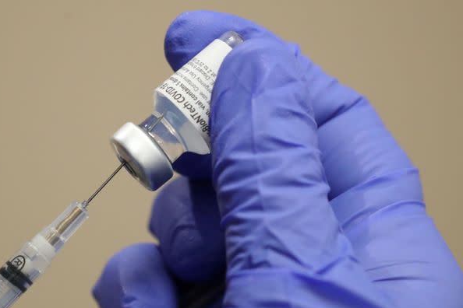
[INFO] object width the vial at (174, 117): 0.013 m.
[INFO] greater longest dimension the vial at (174, 117) vs the metal crimp cap at (142, 155): The vial.
[INFO] the syringe needle at (102, 186) z-depth: 0.165 m.
